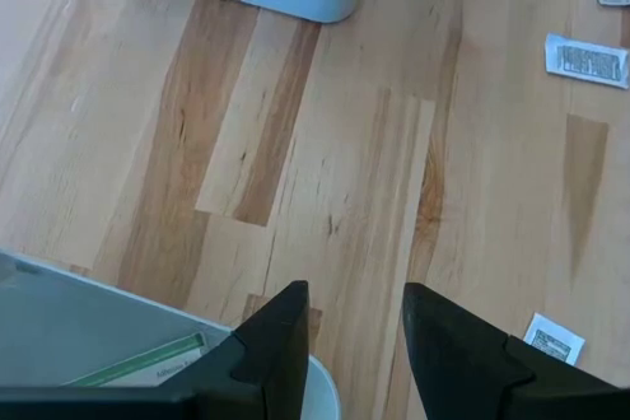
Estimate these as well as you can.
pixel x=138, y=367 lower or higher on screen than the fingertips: lower
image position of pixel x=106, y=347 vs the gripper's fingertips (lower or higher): lower
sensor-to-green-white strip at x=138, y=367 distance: 215 millimetres
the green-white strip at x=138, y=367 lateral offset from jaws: left by 108 millimetres
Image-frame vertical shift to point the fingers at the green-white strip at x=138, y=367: down
